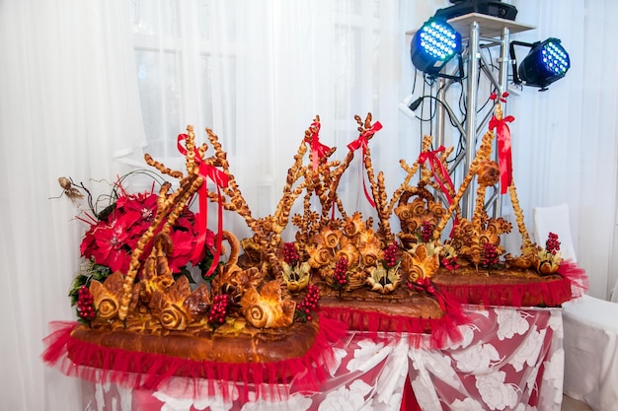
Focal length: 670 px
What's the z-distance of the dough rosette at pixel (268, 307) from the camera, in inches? 64.9 in
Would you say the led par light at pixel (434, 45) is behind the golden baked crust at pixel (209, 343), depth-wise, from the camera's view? Yes
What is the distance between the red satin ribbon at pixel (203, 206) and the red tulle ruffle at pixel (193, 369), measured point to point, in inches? 15.8 in
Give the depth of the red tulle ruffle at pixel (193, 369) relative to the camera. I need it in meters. 1.588 m
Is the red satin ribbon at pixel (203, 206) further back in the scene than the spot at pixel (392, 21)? No
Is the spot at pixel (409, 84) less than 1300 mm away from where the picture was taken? No
